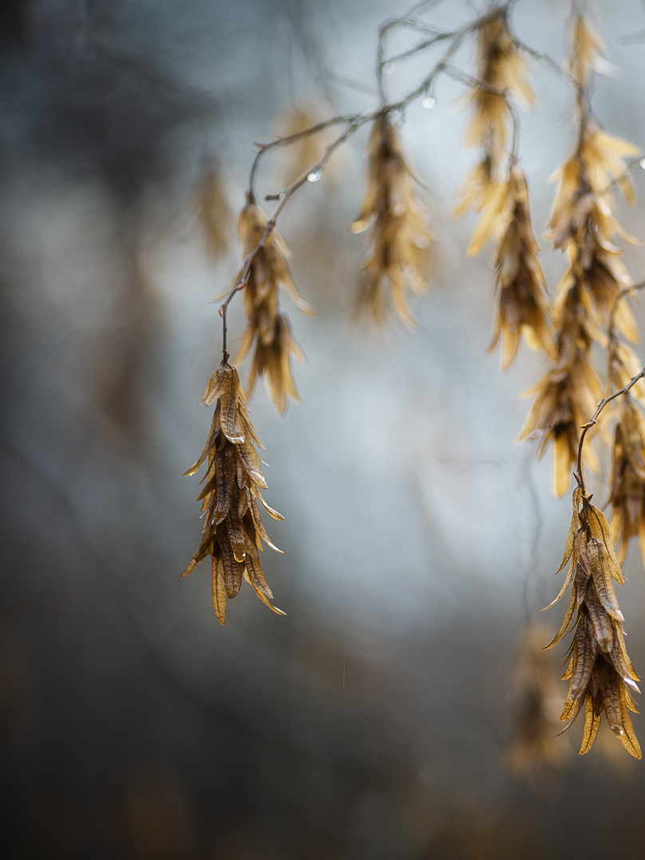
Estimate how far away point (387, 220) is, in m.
0.72
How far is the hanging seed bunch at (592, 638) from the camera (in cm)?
65.0
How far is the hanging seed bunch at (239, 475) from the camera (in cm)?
66.0
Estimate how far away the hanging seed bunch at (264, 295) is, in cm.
70.4
